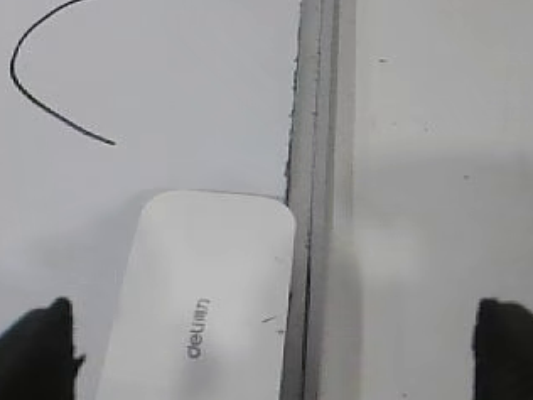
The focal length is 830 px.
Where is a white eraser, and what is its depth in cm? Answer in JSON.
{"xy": [191, 365], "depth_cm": 29.2}
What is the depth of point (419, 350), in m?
0.340
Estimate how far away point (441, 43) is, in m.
0.442
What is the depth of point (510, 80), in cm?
42.8
